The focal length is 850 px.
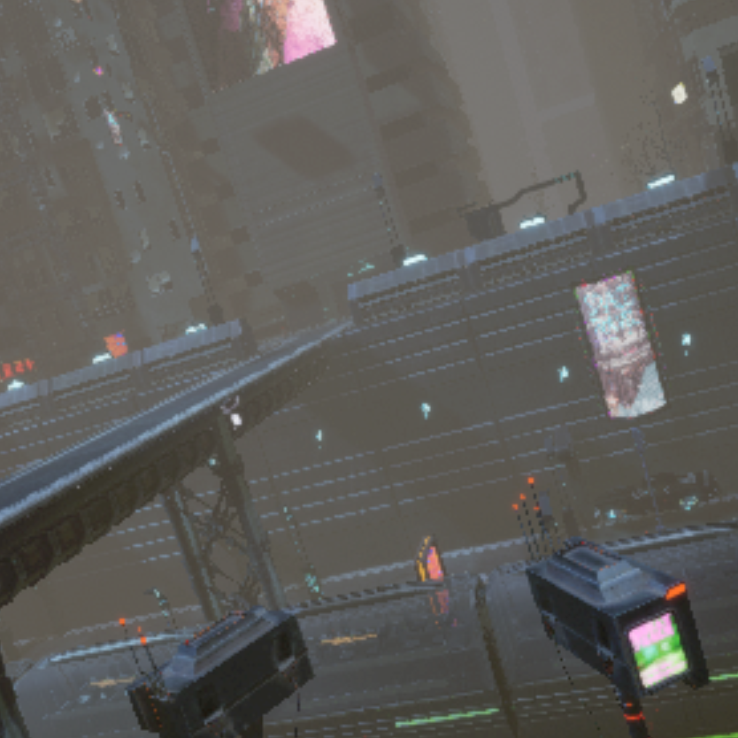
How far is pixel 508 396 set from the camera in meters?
40.3

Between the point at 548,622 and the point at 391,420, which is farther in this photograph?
the point at 391,420

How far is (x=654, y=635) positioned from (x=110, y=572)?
4049 cm

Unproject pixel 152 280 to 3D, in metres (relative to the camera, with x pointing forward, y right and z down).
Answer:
(56.72, -14.58, -5.87)

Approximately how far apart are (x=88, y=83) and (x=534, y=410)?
3619 cm

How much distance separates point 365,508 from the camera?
42.9 m

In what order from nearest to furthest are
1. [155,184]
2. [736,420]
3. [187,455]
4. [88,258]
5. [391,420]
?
[187,455], [736,420], [391,420], [155,184], [88,258]

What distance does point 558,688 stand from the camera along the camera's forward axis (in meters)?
23.6

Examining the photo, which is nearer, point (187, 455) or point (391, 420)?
point (187, 455)

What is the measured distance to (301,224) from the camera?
52.2 meters

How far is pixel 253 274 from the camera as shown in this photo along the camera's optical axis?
57.1 meters

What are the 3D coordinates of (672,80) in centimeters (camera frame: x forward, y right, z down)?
(6478, 2255, -2135)

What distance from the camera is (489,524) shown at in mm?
41650

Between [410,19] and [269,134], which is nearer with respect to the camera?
[269,134]

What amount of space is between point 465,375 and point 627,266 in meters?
8.70

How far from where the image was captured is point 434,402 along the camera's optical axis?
1620 inches

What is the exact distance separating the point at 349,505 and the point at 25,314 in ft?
94.1

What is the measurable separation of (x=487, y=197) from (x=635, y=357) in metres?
37.3

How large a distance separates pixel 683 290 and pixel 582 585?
28.2m

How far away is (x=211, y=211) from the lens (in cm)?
5640

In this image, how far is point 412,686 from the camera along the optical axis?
24800 mm

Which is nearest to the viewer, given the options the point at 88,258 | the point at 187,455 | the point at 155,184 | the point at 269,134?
the point at 187,455

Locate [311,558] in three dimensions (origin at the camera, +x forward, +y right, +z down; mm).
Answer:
(44062, -3048, 9994)
